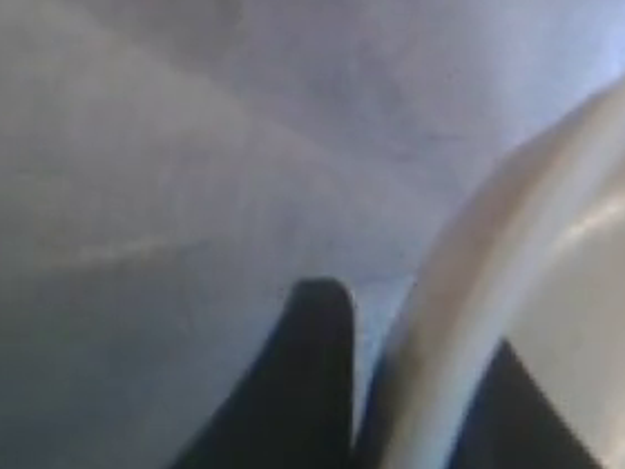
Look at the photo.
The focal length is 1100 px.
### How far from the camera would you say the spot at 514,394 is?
Maybe 3.8 inches.

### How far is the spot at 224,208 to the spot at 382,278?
Around 1.2 inches, point to point.

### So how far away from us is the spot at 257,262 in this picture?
Depth: 7.3 inches.

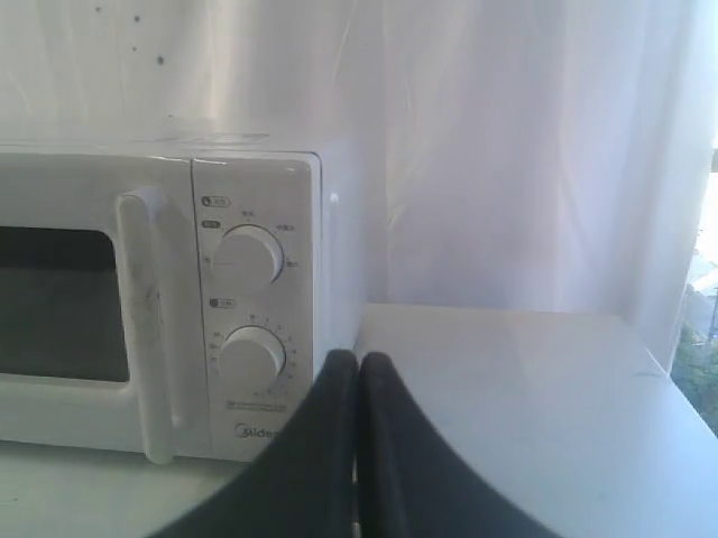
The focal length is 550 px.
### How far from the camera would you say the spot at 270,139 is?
Maybe 17.1 inches.

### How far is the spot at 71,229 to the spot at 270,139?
Around 6.1 inches, point to point.

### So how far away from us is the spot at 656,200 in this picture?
Depth: 29.3 inches.

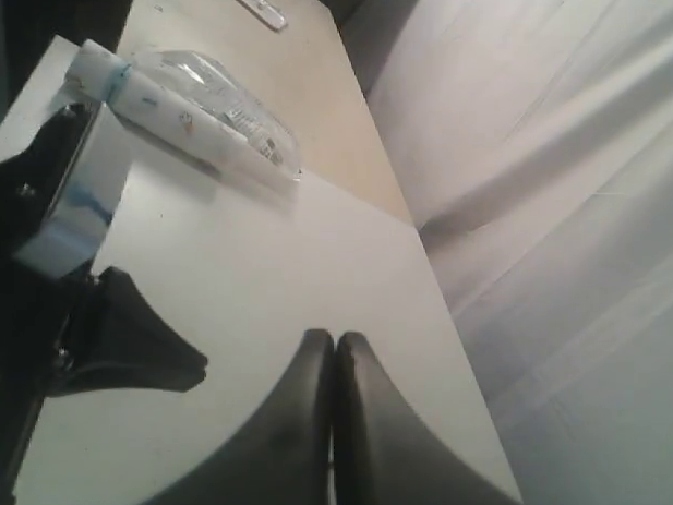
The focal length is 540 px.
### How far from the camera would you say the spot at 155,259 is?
Maybe 24.2 inches.

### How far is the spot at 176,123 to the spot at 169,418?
Around 15.4 inches, point to point.

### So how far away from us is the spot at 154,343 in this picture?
Depth: 10.4 inches.

